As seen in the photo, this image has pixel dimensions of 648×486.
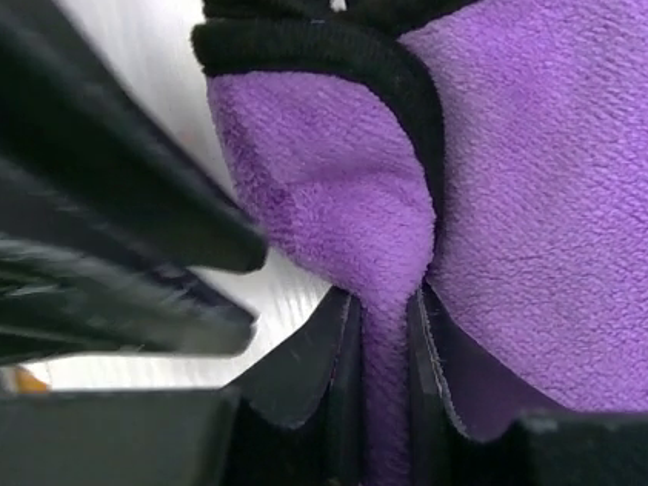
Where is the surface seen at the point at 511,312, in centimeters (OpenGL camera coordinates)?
(4.1, -1.5, -12.9)

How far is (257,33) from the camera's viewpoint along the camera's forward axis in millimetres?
123

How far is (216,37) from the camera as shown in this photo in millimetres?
127

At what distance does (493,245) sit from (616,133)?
34 mm

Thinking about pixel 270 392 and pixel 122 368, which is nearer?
pixel 270 392

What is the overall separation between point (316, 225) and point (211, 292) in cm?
3.3

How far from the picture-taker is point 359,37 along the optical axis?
11.9cm

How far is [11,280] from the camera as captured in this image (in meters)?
0.089

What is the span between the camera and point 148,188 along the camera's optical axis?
0.362ft

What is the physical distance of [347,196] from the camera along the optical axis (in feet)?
0.426

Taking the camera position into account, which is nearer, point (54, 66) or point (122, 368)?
point (54, 66)

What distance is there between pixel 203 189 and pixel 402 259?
43 mm

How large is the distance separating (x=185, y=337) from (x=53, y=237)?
3.4 cm

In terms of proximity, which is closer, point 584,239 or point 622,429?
point 622,429

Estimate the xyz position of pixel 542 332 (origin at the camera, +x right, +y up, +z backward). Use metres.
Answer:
(0.047, -0.020, -0.128)

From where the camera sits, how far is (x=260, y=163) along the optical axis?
0.132 m

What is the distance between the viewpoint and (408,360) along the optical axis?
4.62 inches

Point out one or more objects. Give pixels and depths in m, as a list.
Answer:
- purple towel (625,194): 0.116 m
